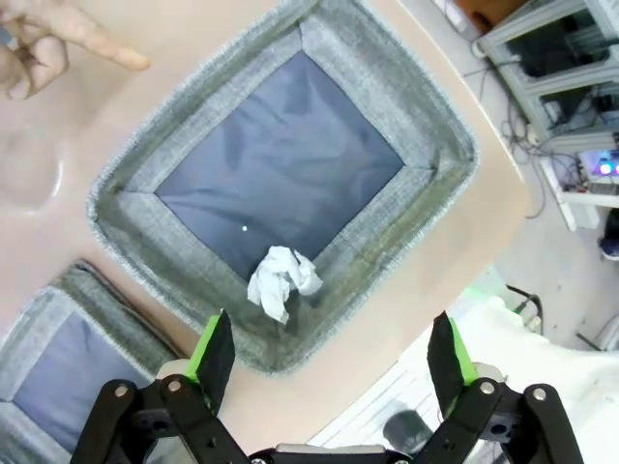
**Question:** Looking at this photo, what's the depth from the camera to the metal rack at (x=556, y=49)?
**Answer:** 1.075 meters

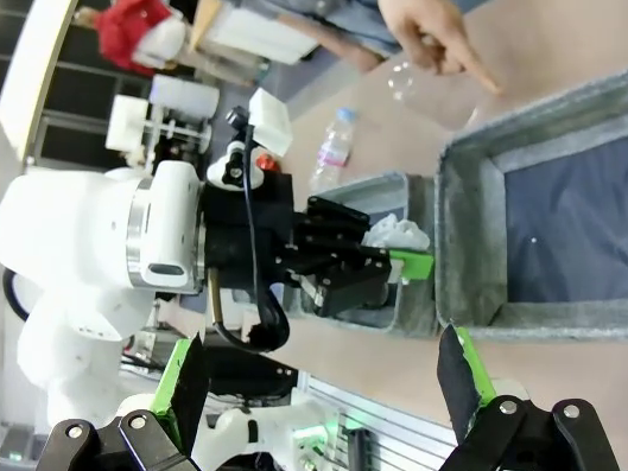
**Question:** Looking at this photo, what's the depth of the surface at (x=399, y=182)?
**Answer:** 0.631 meters

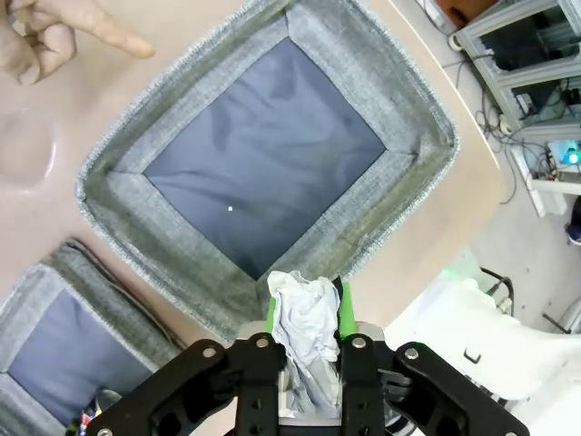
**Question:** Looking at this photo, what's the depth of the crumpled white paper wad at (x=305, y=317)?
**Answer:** 0.108 meters

